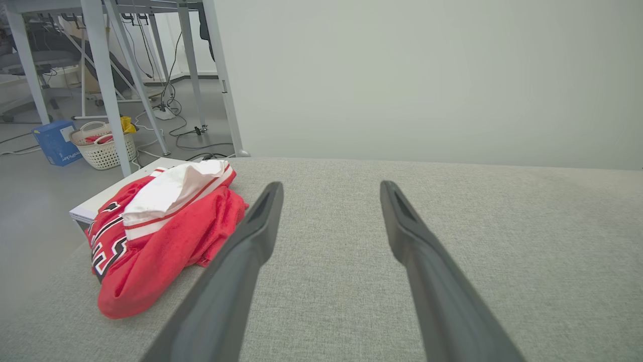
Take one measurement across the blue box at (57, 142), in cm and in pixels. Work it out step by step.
Real size ≈ 21.4 cm
Edges: (51, 123), (65, 164)
Apparent size = √((65 - 51)² + (164 - 123)²) = 43 px
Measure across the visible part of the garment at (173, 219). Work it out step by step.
Real size ≈ 18.6 cm
Edges: (97, 275), (235, 175)
Apparent size = √((235 - 97)² + (275 - 175)²) = 170 px
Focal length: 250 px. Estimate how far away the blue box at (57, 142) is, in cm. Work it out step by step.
Distance = focal length × real size / apparent size = 250 × 21.4 / 43 = 124.4 cm
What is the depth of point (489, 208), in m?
0.324
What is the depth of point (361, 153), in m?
0.700
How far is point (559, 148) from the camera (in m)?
0.599
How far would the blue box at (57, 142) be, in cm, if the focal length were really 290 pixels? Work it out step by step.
Distance = focal length × real size / apparent size = 290 × 21.4 / 43 = 144.3 cm
